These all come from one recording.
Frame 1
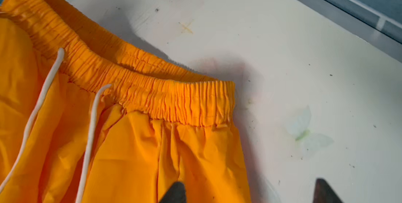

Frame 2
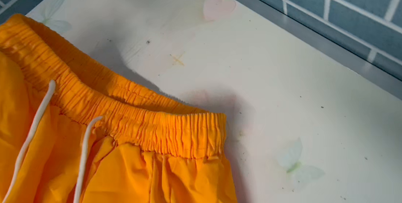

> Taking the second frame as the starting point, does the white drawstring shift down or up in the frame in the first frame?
Up.
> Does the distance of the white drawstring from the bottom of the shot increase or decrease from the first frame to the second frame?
Decrease.
